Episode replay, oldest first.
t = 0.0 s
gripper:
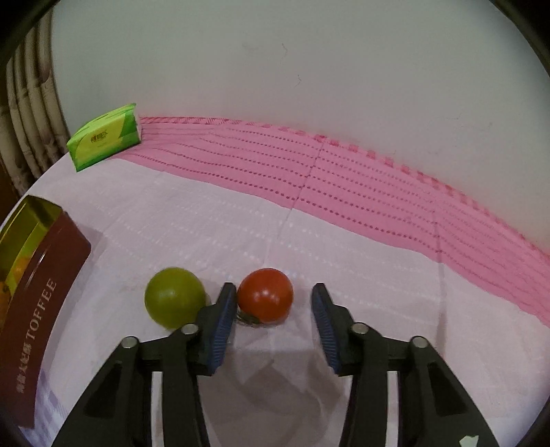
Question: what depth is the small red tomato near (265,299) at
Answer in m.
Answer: I'd say 0.104 metres.

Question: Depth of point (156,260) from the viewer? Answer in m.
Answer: It's about 0.141 metres away.

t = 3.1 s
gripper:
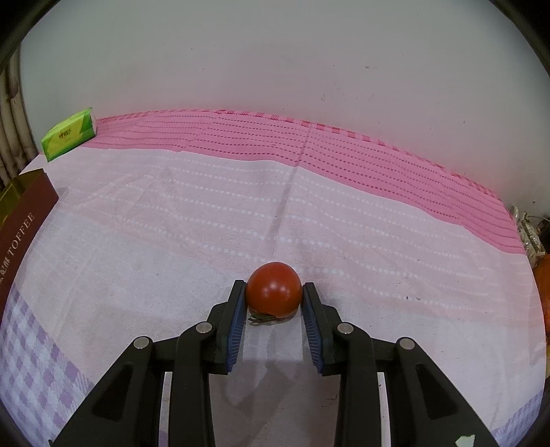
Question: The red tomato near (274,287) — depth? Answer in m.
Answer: It's roughly 0.104 metres from the lens.

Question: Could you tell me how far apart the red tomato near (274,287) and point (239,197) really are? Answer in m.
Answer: Close to 0.100 metres.

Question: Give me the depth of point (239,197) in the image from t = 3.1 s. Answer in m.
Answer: Around 0.181 metres.

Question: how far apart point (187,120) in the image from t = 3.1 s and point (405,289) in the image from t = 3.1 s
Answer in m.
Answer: ~0.370 metres

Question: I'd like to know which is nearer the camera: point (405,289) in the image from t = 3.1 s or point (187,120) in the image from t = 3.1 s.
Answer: point (405,289) in the image from t = 3.1 s

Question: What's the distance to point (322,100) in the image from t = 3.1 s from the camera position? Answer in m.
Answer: It's about 0.285 metres away.

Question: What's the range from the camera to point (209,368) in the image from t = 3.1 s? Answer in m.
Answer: Somewhere near 0.063 metres.

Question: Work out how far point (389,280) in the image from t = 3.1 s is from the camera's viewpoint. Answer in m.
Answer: Close to 0.138 metres.

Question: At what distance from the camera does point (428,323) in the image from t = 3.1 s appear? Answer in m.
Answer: Depth: 0.115 metres.

